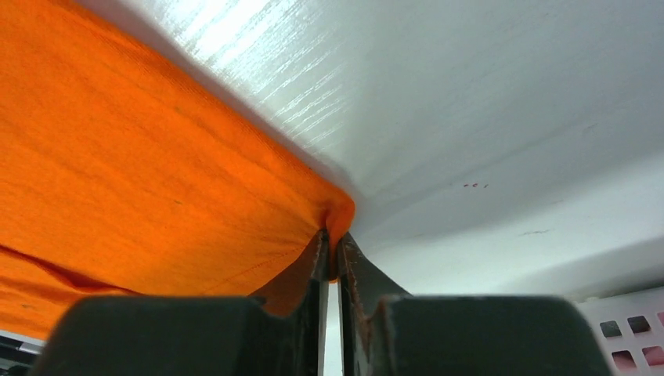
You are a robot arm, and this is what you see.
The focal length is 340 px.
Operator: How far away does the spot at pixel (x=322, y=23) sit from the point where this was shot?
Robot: 0.084 metres.
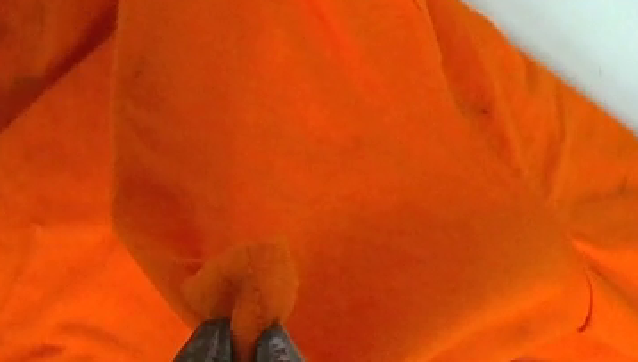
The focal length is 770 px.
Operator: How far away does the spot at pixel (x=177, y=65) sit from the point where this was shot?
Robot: 0.184 metres.
